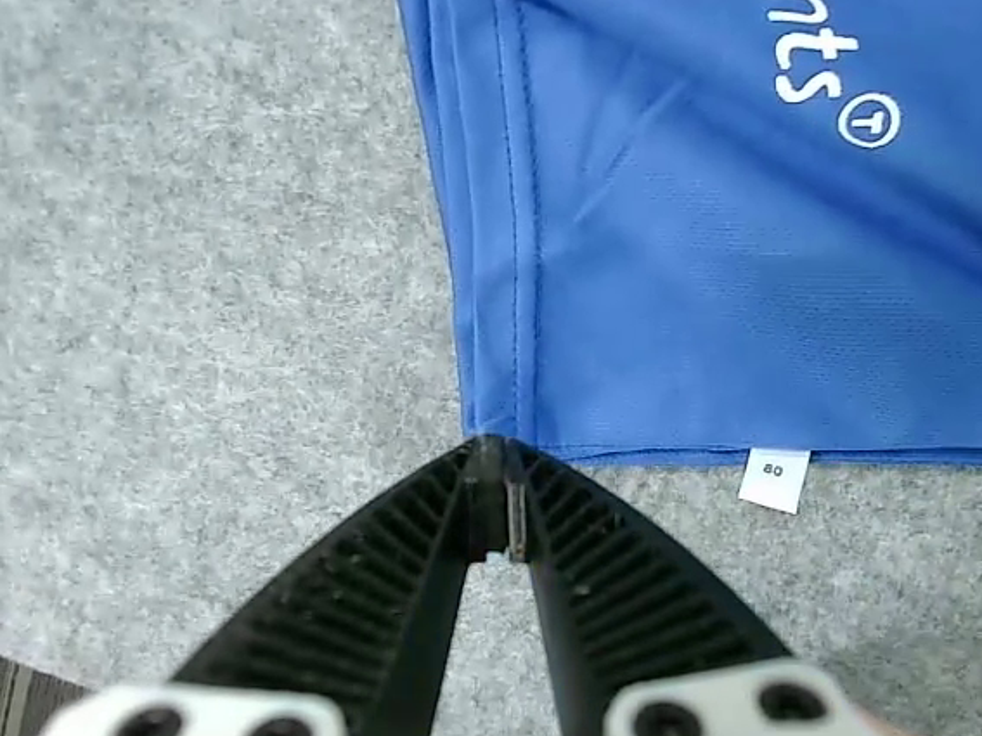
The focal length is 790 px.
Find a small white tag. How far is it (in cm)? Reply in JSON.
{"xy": [775, 473], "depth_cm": 20.3}
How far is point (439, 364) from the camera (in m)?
0.211
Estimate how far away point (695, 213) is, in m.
0.190
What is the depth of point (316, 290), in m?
0.212
